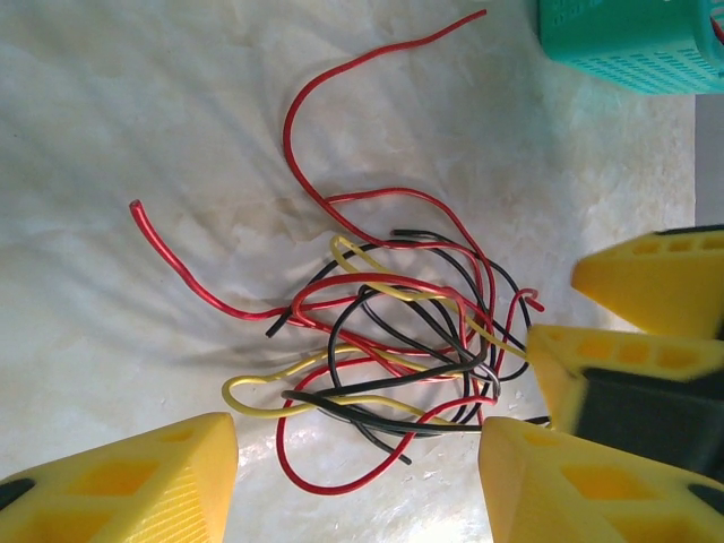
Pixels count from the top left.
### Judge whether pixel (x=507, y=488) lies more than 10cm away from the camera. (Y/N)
N

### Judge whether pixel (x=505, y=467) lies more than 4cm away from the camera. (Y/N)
Y

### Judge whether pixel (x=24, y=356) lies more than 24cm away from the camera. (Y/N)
N

